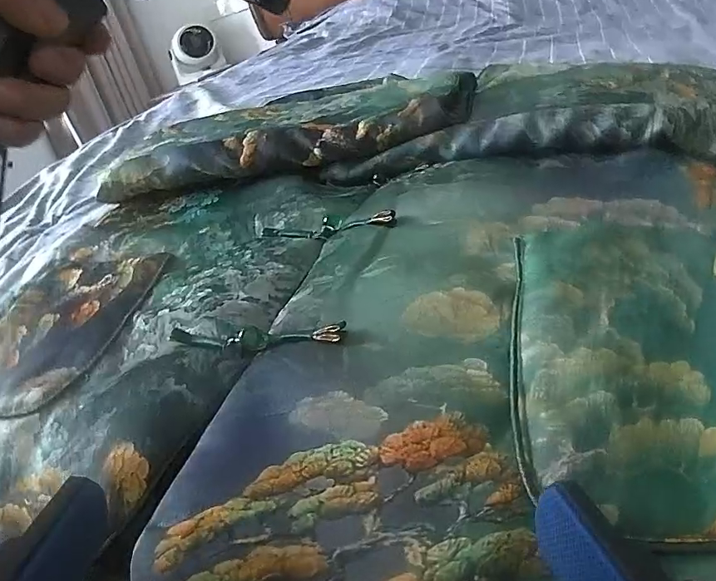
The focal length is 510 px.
**What's the camera depth reading for pixel (166, 449), in centimetres?**
around 17.1 centimeters

**Estimate, in the real 3D scene, the distance from pixel (612, 214) to pixel (457, 525). Answer in centimetres.**
around 17.5 centimeters

**Tell me by how much pixel (322, 343) is farther from the camera than pixel (609, 453). Answer in centimetres.**
around 7.4 centimeters

**whats closer to the camera pixel (612, 214) or pixel (457, 525)**
pixel (457, 525)

**how far apart pixel (166, 449) and pixel (322, 343)
Answer in centimetres.**
around 7.3 centimeters

**Report the depth value at pixel (554, 23). Answer in centimetres.**
around 106.0 centimeters

**Estimate, in the real 3D scene, the distance from pixel (609, 453) to pixel (348, 320). Answer in centimetres.**
around 11.6 centimeters

